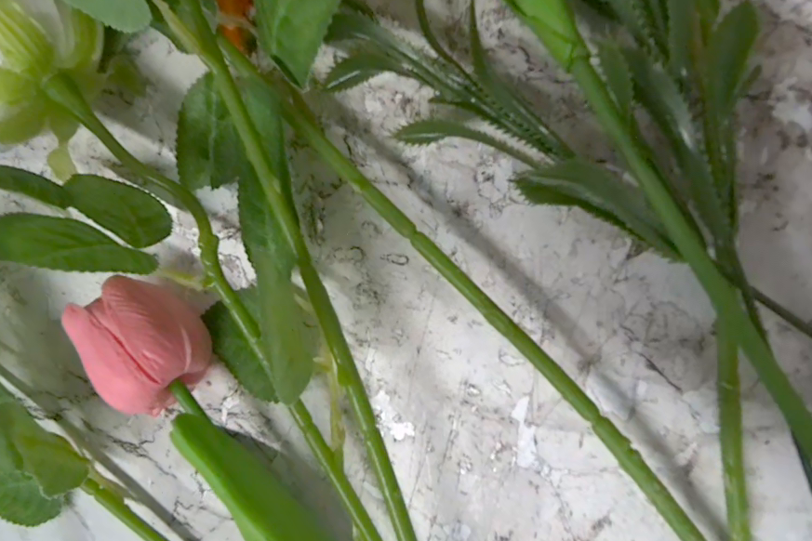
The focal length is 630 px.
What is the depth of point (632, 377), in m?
0.174
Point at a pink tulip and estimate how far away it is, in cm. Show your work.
Location: (139, 336)
Endpoints: (102, 287), (168, 385)
Apparent size = sqrt((168 - 102)^2 + (385 - 287)^2) = 118 px
Real size: about 3.7 cm
Depth = focal length * real size / apparent size = 630 * 3.7 / 118 = 19.8 cm
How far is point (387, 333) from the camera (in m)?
0.199
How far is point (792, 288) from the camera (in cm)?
15.9
